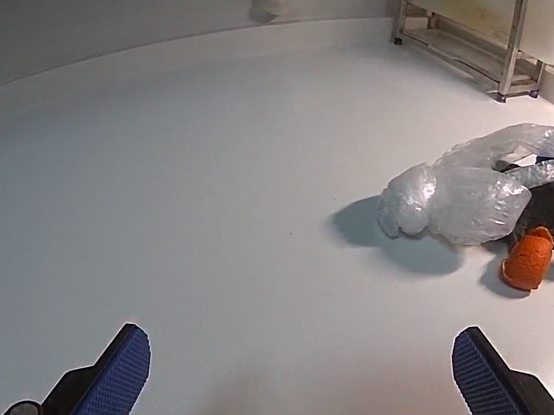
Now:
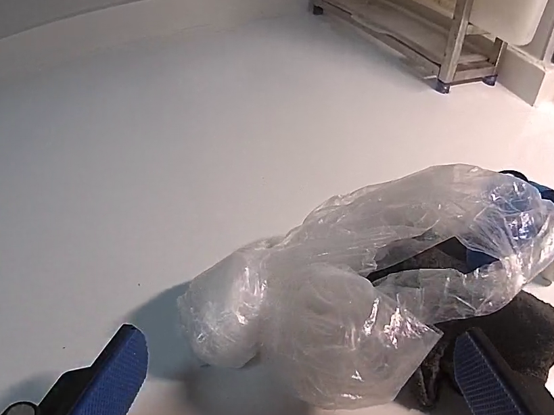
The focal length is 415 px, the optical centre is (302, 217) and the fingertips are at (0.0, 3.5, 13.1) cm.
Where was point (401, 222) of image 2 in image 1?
[499, 149]
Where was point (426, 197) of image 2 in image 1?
[509, 137]
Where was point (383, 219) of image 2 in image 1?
[489, 149]
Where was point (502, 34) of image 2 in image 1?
[541, 56]
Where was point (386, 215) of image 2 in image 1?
[490, 147]
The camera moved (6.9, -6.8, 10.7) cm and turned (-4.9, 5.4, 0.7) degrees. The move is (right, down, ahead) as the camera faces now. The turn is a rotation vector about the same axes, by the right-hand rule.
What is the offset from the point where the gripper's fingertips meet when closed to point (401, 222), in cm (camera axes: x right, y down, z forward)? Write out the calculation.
In image 1: (499, 149)
Lens distortion: too large to triangulate
Estimated depth: about 14.0 cm
Right of the camera = (x - centre x) * depth / focal length = (401 - 302) * 14.0 / 415 = 3.3 cm
Down from the camera = (y - centre y) * depth / focal length = (222 - 217) * 14.0 / 415 = 0.2 cm
Offset = (right, down, depth) - fingertips = (3.3, 0.2, 14.0) - (0.0, 3.5, 13.1) = (3.3, -3.3, 0.9) cm
Between the fingers? no
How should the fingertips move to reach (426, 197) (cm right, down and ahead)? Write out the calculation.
In image 1: (509, 137)
Lens distortion: too large to triangulate
Estimated depth: about 14.4 cm
Right of the camera: about 4.5 cm
Down from the camera: about -0.7 cm
Offset = (right, down, depth) - fingertips = (4.5, -0.7, 14.4) - (0.0, 3.5, 13.1) = (4.5, -4.2, 1.3) cm
Between the fingers? no
